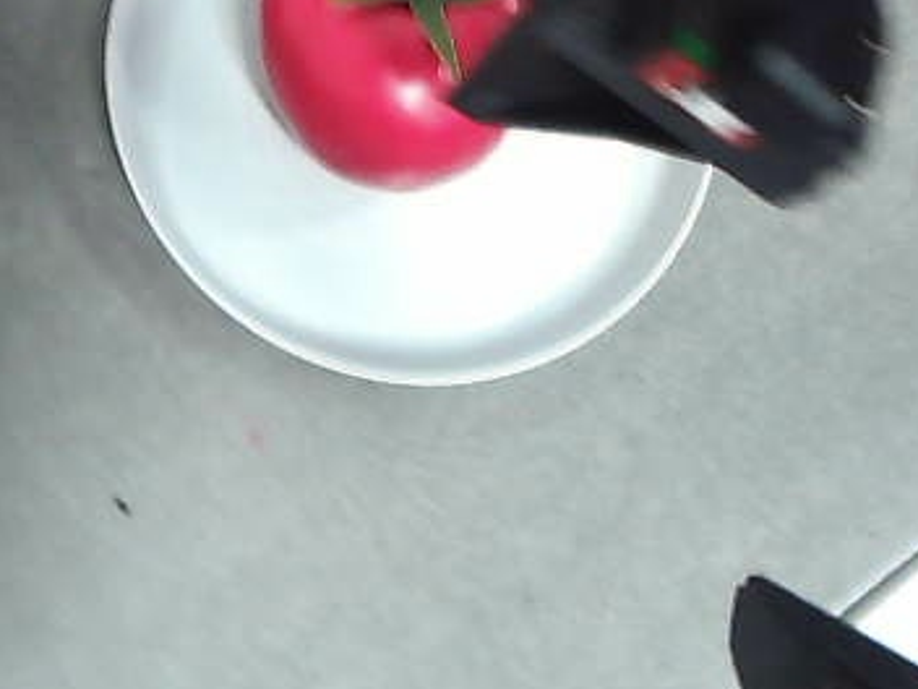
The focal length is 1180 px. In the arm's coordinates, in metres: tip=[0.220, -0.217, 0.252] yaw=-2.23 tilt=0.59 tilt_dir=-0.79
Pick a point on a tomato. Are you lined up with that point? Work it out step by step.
Tomato: at (363, 71)
Spot straight below the gripper: (244, 609)
Gap right in the image ≈ 0.030 m
Gap up in the image ≈ 0.142 m
Image right, in the arm's axes = (cos(yaw), sin(yaw)) = (cos(-2.23), sin(-2.23)) = (-0.612, -0.790)
Image up, in the arm's axes = (-sin(yaw), cos(yaw)) = (0.790, -0.612)
Move = gap right × image right + gap up × image up = 0.030 × (-0.612, -0.790) + 0.142 × (0.790, -0.612) = (0.094, -0.111) m
Target = tip + move = (0.220, -0.217) + (0.094, -0.111) = (0.314, -0.328) m
Distance to move = √(0.094² + (-0.111)²) = 0.145 m
Lined up (within 0.02 m)? 0.145 ≥ 0.02, so no
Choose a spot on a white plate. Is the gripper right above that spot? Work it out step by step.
White plate: at (488, 272)
Spot straight below the gripper: (244, 609)
Gap right in the image ≈ 0.074 m
Gap up in the image ≈ 0.100 m
Image right, in the arm's axes = (cos(yaw), sin(yaw)) = (cos(-2.23), sin(-2.23)) = (-0.612, -0.790)
Image up, in the arm's axes = (-sin(yaw), cos(yaw)) = (0.790, -0.612)
Move = gap right × image right + gap up × image up = 0.074 × (-0.612, -0.790) + 0.100 × (0.790, -0.612) = (0.034, -0.120) m
Target = tip + move = (0.220, -0.217) + (0.034, -0.120) = (0.254, -0.337) m
Distance to move = √(0.034² + (-0.120)²) = 0.125 m
Lined up (within 0.02 m)? 0.125 ≥ 0.02, so no
